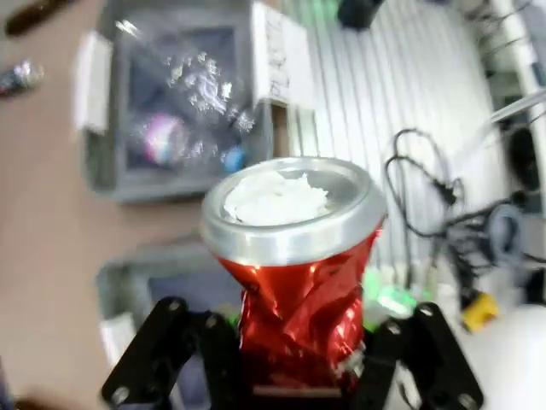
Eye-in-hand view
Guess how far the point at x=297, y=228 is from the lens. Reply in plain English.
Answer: I'd say 8.5 centimeters.
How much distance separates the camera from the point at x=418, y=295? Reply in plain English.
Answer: The depth is 49.1 centimeters.
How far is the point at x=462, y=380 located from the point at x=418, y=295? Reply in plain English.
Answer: My estimate is 47.5 centimeters.
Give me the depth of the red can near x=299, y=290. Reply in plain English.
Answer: I'd estimate 8.9 centimeters.
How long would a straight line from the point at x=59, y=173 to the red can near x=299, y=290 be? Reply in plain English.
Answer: 47.4 centimeters
